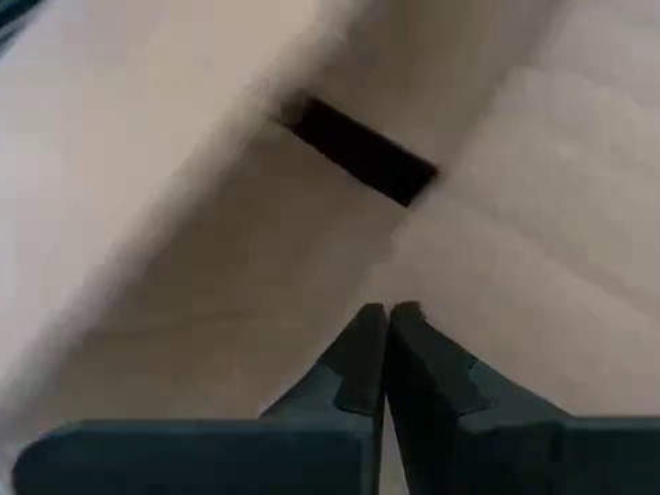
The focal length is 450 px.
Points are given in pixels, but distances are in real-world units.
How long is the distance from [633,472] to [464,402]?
27mm

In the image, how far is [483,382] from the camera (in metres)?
0.066

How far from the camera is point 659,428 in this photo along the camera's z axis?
3.4 cm

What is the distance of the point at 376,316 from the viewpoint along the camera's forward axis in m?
0.095

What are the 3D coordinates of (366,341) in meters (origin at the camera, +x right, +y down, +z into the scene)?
(0.007, 0.017, 0.081)

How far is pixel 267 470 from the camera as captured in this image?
35mm

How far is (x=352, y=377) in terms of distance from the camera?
0.220 feet

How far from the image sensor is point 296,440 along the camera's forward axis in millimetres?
34

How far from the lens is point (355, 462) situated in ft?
0.112

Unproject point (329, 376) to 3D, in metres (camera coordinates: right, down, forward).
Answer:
(0.000, 0.020, 0.068)

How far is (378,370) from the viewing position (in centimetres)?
7.1

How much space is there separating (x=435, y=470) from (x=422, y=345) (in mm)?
21

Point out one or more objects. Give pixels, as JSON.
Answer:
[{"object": "dark slit", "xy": [360, 149]}]
